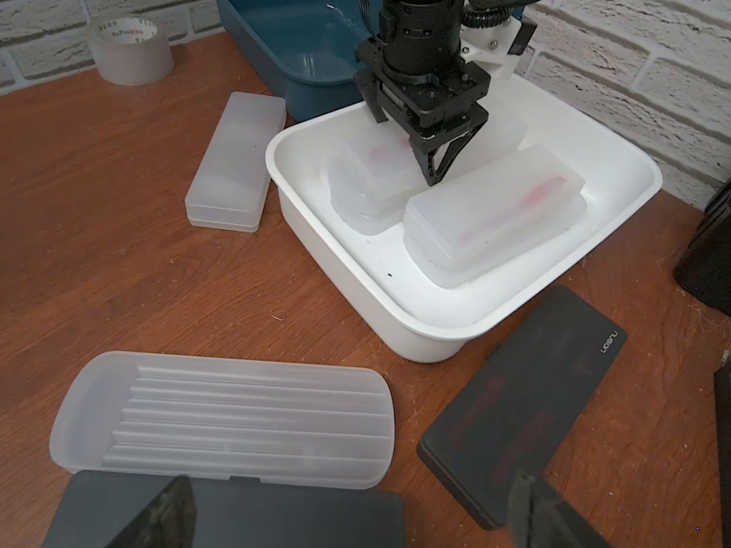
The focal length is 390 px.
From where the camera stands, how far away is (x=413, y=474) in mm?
266

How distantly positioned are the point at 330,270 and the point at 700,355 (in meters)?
0.344

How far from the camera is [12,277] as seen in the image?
31.7cm

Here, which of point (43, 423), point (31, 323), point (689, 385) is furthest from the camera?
point (689, 385)

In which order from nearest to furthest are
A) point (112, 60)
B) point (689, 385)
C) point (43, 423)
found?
1. point (43, 423)
2. point (689, 385)
3. point (112, 60)

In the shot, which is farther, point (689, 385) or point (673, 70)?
point (673, 70)

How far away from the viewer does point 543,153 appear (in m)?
0.424

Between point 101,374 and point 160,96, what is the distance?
0.373 metres

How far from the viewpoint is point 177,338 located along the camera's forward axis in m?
0.303

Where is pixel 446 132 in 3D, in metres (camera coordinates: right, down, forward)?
(0.067, -0.110, 0.325)

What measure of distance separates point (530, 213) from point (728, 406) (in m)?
0.211

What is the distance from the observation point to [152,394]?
0.845 feet

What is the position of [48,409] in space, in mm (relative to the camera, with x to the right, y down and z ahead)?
(-217, 87, 261)

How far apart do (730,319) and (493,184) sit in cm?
26.4

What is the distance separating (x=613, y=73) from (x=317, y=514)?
58.8 cm

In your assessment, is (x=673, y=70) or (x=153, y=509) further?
(x=673, y=70)

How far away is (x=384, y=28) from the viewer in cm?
28.7

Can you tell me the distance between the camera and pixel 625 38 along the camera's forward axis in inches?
19.24

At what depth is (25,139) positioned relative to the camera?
16.32 inches

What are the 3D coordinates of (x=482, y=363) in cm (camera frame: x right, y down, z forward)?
(9.8, 7.0, 32.7)

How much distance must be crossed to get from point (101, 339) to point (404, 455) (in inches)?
9.58

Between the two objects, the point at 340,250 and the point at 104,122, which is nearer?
the point at 340,250

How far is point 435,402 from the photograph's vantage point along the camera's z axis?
11.83 inches
